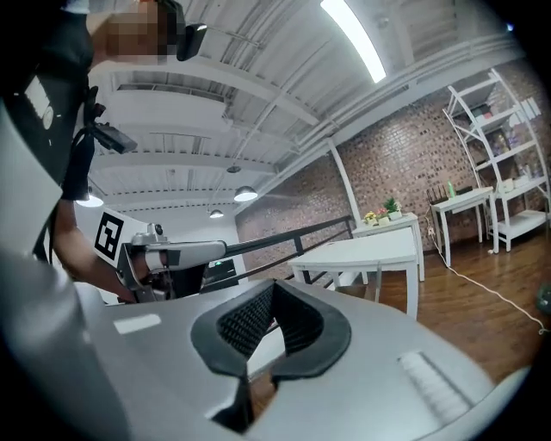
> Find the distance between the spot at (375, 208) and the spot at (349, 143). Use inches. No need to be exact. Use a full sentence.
The real-world distance between the spot at (375, 208) and the spot at (349, 143) is approximately 41 in.
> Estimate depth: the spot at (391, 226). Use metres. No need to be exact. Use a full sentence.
The distance between the lens and the spot at (391, 226) is 0.98 m.
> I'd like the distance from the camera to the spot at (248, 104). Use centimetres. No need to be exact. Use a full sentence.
The distance from the camera to the spot at (248, 104) is 126 cm.
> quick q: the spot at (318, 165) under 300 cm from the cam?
Yes
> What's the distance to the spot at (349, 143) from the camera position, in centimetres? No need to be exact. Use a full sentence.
From where the picture was taken, the spot at (349, 143) is about 164 cm away.
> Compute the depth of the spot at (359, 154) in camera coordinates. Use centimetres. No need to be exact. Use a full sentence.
The spot at (359, 154) is at a depth of 157 cm.
